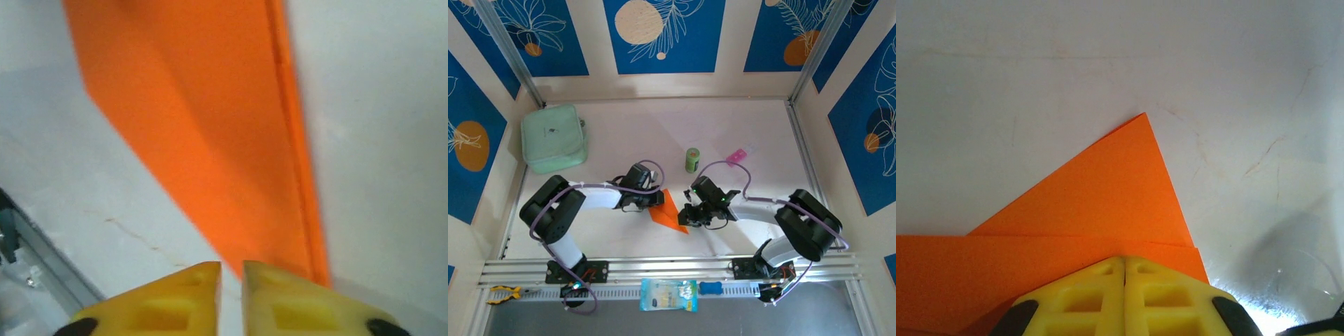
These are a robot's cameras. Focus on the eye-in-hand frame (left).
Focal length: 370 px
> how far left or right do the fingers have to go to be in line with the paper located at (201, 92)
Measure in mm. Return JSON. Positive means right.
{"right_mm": -9}
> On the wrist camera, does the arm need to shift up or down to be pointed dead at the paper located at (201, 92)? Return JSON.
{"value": "up"}
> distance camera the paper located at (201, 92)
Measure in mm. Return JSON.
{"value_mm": 102}
